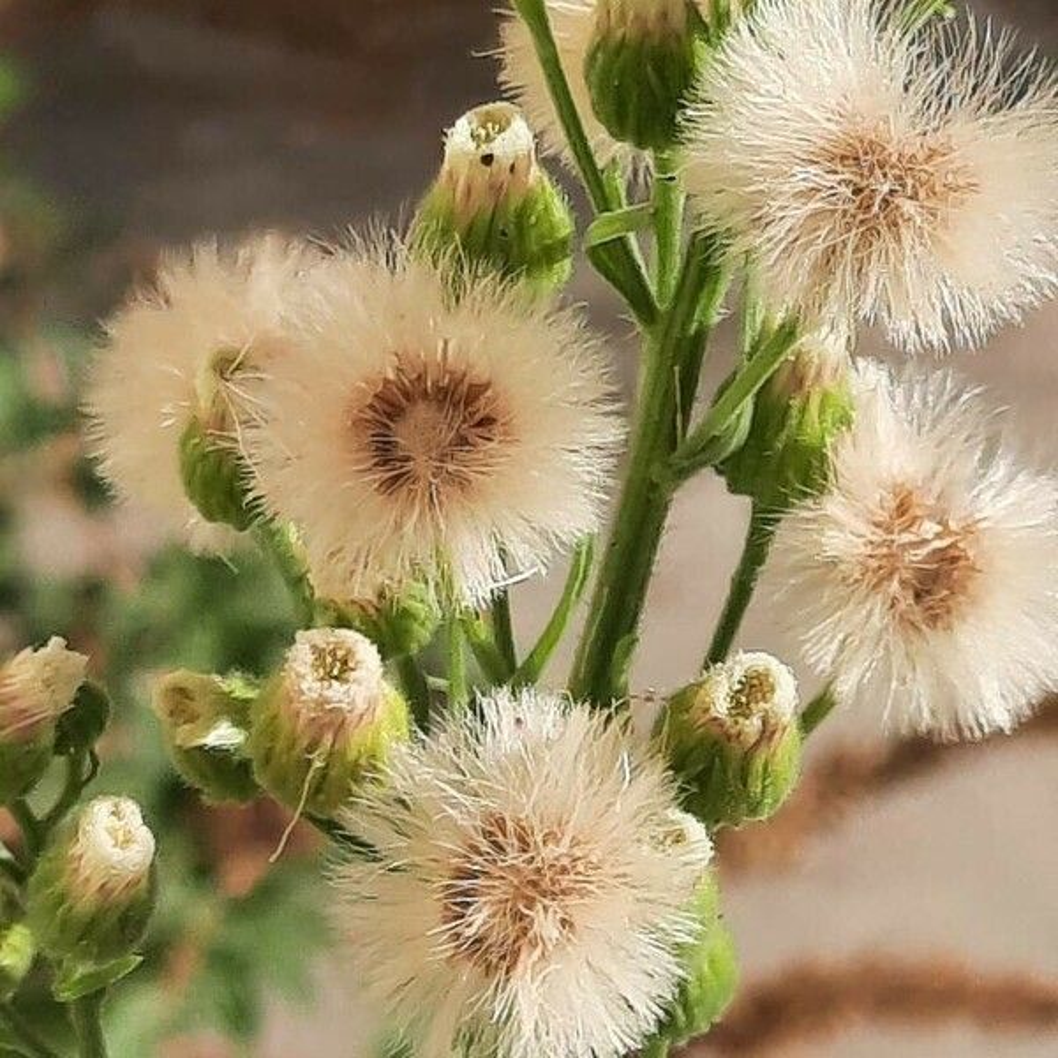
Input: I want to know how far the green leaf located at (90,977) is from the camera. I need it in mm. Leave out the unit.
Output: 97
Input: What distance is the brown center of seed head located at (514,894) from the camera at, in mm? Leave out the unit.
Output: 88
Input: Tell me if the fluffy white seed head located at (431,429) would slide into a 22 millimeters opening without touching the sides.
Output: Yes.
